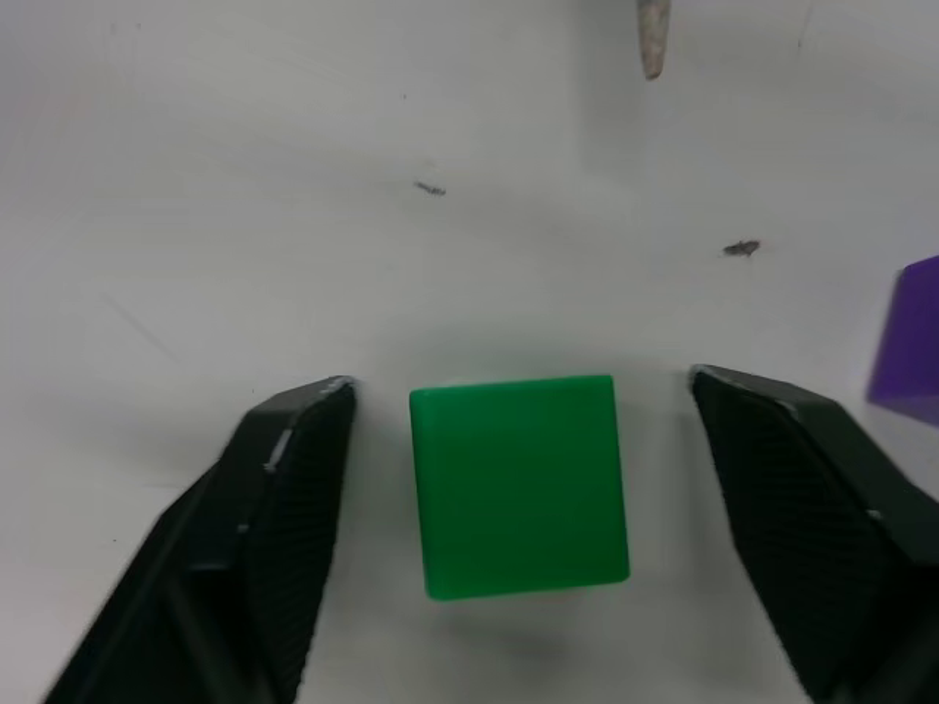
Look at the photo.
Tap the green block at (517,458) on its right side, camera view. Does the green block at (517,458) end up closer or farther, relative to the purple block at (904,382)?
Farther.
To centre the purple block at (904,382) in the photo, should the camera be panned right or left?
Right.
